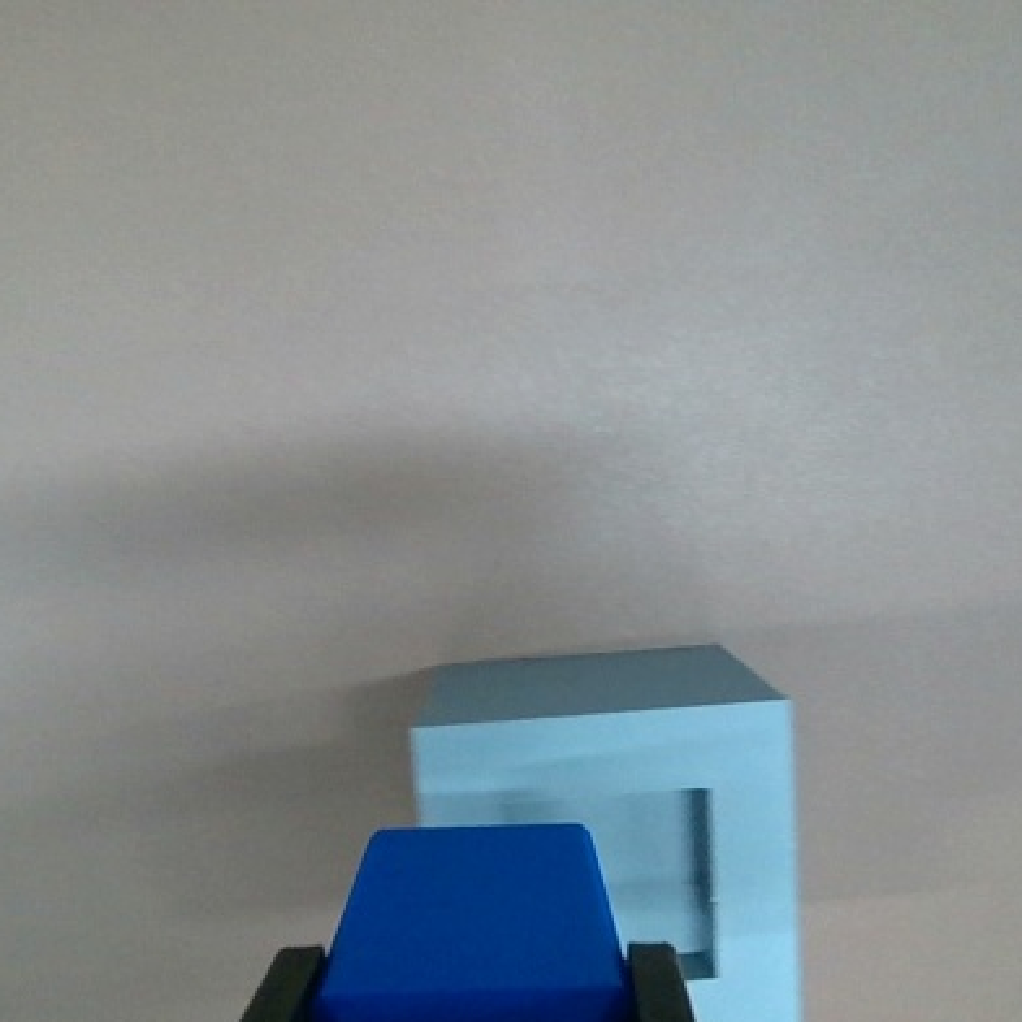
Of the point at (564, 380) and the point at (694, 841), the point at (564, 380) is lower.
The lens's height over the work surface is 31.0 centimetres.
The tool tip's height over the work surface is 16.4 centimetres.
